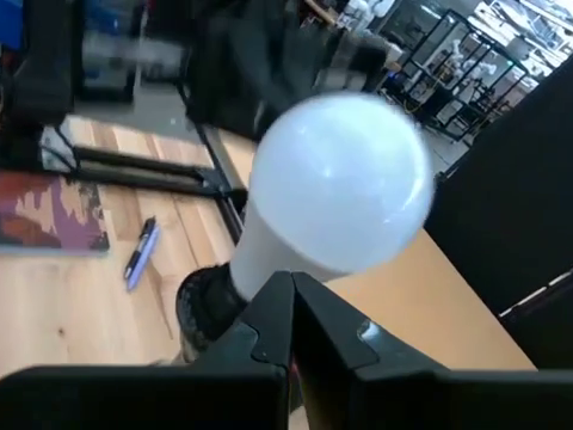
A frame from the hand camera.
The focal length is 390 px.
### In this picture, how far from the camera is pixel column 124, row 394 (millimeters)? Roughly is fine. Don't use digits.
Thirty-three millimetres.

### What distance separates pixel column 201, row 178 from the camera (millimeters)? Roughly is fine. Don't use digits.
Seven hundred eighty-six millimetres.

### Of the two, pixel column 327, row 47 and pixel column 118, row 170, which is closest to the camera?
Pixel column 327, row 47.

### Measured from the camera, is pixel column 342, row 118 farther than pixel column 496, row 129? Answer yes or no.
No.

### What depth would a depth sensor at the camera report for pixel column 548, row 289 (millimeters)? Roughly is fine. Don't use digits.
One thousand one hundred five millimetres.

